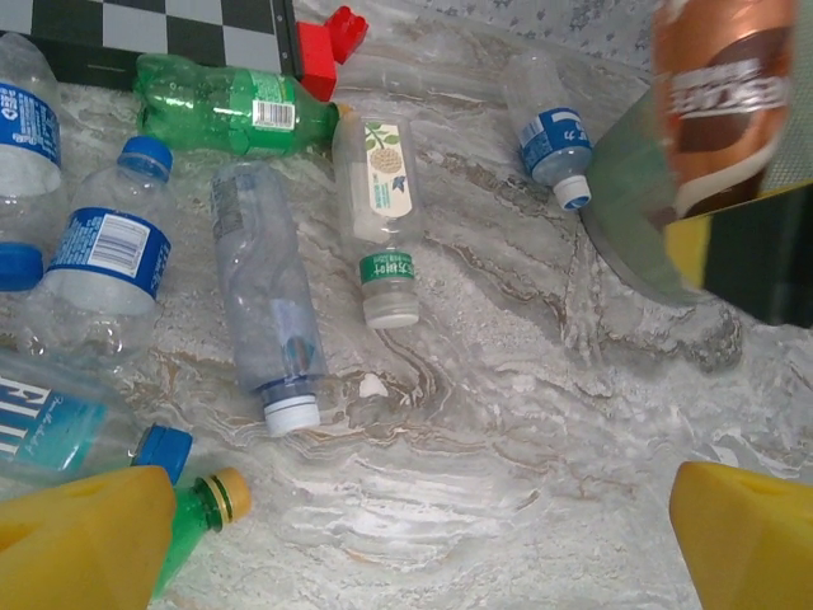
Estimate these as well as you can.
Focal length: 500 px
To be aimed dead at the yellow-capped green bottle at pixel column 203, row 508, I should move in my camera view down.
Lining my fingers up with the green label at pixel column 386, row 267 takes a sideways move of two centimetres to the left.
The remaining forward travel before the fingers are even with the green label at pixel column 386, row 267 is twenty-seven centimetres.
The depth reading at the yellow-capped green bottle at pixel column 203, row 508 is twenty-seven centimetres.
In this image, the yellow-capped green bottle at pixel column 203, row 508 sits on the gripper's left.
